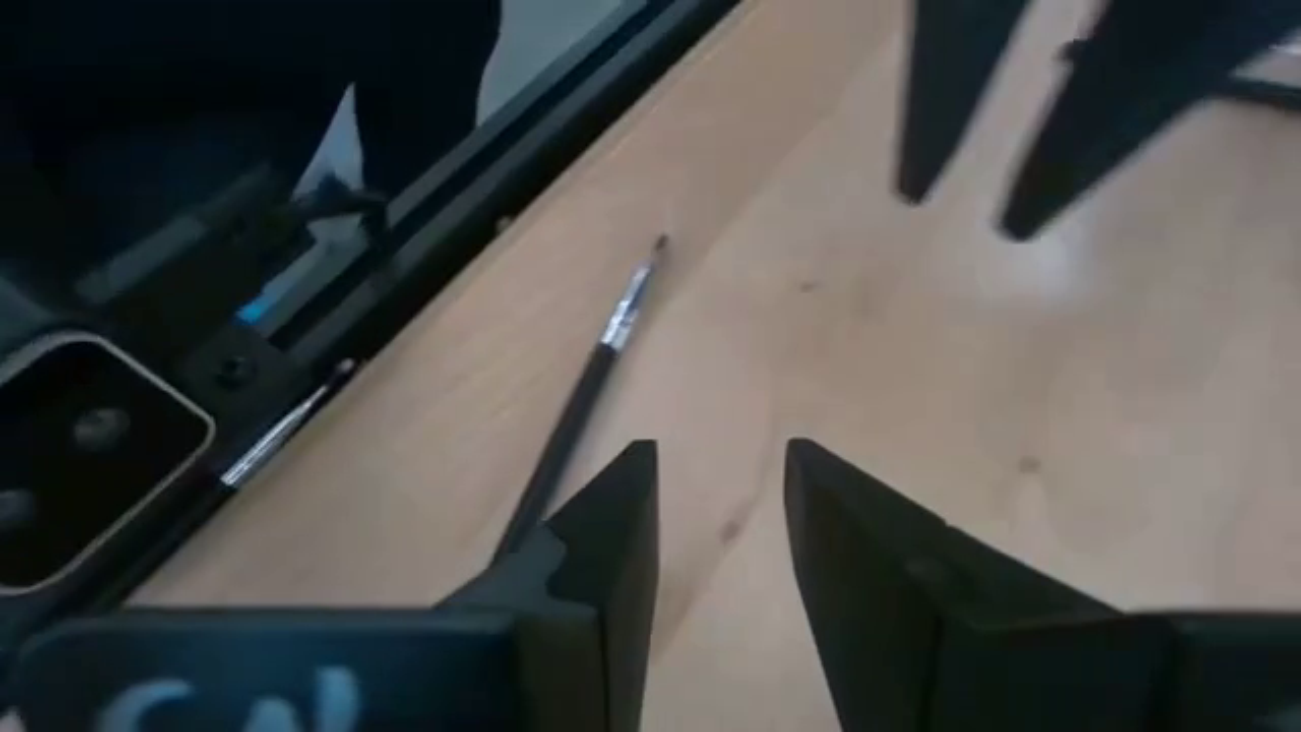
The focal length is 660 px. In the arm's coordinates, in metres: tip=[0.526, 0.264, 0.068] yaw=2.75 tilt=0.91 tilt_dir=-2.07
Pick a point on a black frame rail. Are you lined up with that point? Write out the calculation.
Black frame rail: pixel (511, 186)
Going straight down, the gripper lands at: (670, 544)
Offset right in the picture ≈ -0.044 m
Offset up in the picture ≈ 0.092 m
Picture right, in the arm's axes = (cos(yaw), sin(yaw)) = (cos(2.75), sin(2.75)) = (-0.924, 0.382)
Picture up, in the arm's axes = (-sin(yaw), cos(yaw)) = (-0.382, -0.924)
Move = offset right * picture right + offset up * picture up = -0.044 * (-0.924, 0.382) + 0.092 * (-0.382, -0.924) = (0.006, -0.102) m
New position = tip + move = (0.526, 0.264) + (0.006, -0.102) = (0.532, 0.162) m
Distance to move = sqrt(0.006^2 + (-0.102)^2) = 0.102 m
Lined up (within 0.02 m)? 0.102 >= 0.02, so no
